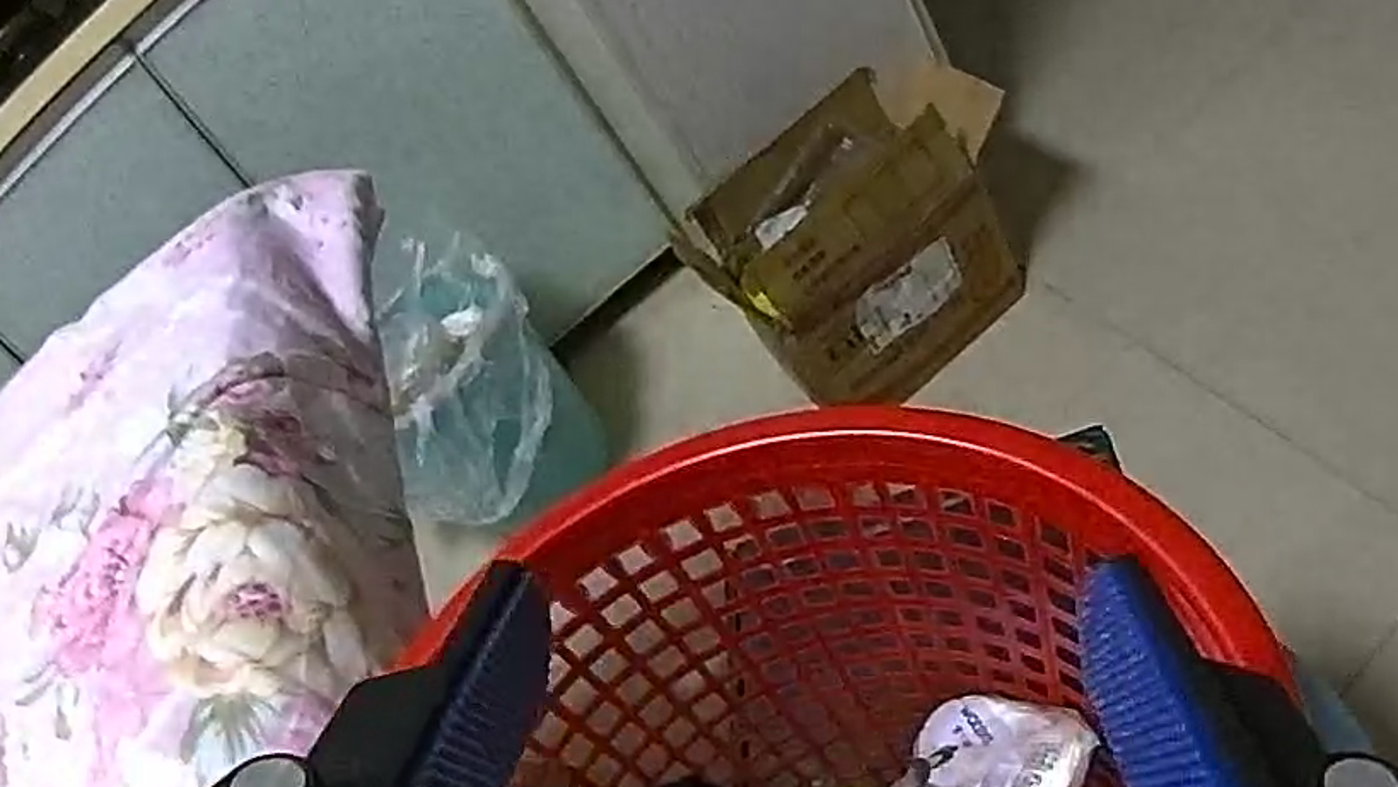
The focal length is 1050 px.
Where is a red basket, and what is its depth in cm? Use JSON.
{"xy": [763, 600], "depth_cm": 26.5}
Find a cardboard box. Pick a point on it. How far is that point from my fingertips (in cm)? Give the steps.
Where the fingertips would meet: pixel (825, 612), depth ≈ 12.9 cm
Cardboard box: pixel (859, 238), depth ≈ 100.9 cm
Ahead = object depth - fingertip depth = 100.9 - 12.9 = 88.0 cm
Right of the fingertips ≈ 4.0 cm
Down from the fingertips ≈ -11.7 cm
Distance = √(ahead² + right² + down²) = √(88.0² + 4.0² + (-11.7)²) = 88.9 cm
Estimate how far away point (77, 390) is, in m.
0.429
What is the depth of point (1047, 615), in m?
0.241
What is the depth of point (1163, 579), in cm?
18.4
